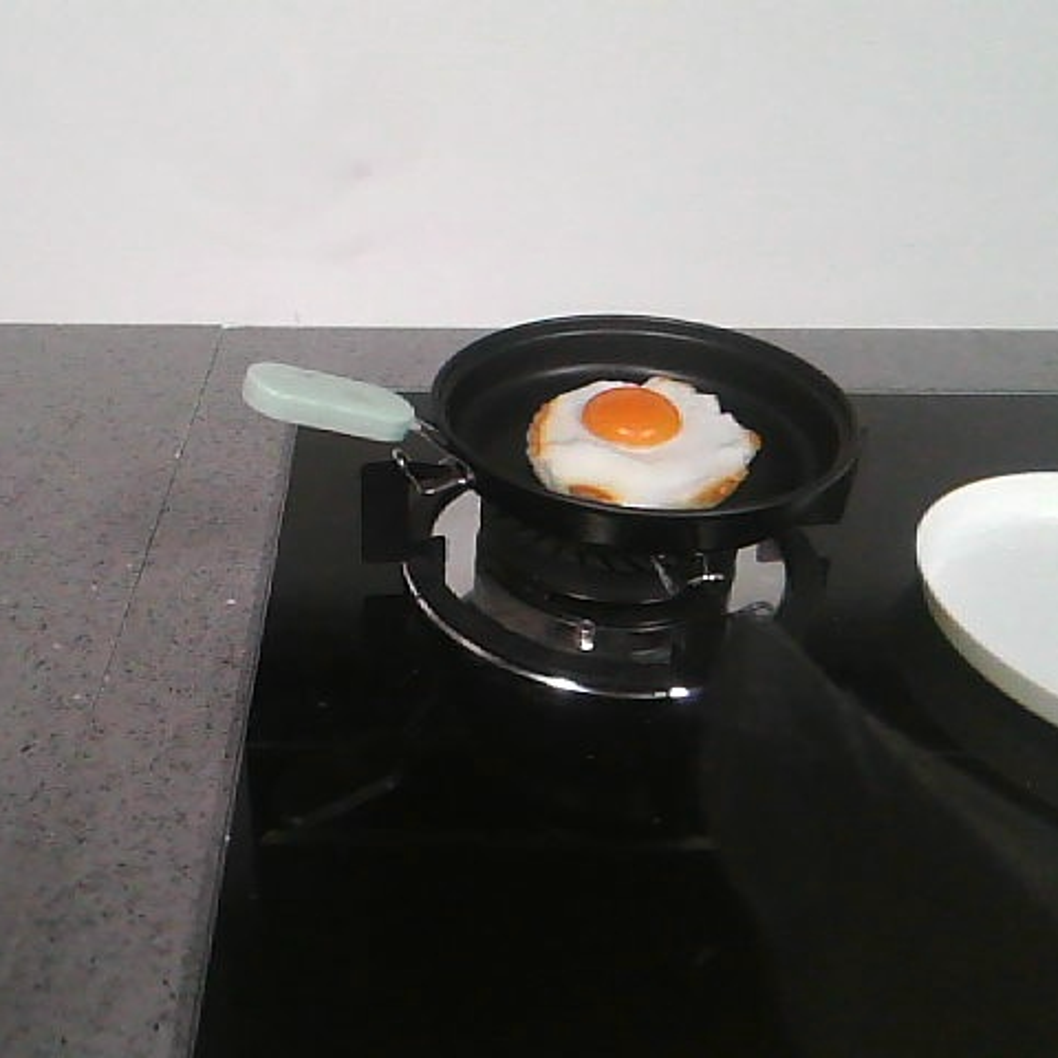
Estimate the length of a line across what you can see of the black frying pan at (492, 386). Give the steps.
Real size ≈ 16.0 cm
Edges: (432, 399), (852, 466)
Size in the image = √((852 − 432)² + (466 − 399)²) = 425 px
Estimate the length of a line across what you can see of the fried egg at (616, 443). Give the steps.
Real size ≈ 9.1 cm
Edges: (527, 443), (759, 443)
Size in the image = 759 − 527 = 232 px
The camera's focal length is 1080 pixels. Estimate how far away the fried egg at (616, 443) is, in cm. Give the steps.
Depth = focal length × real size ÷ size in the image = 1080 × 9.1 ÷ 232 = 42.4 cm
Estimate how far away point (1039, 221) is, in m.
0.672
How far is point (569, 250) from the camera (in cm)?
68.8
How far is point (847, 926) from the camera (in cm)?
8.2
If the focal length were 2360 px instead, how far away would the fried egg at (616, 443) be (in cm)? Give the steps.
Depth = focal length × real size ÷ size in the image = 2360 × 9.1 ÷ 232 = 92.6 cm
